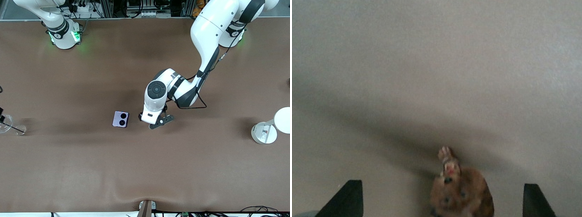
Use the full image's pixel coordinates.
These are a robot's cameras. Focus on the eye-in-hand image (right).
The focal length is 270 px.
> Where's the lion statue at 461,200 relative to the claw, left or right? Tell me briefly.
Right!
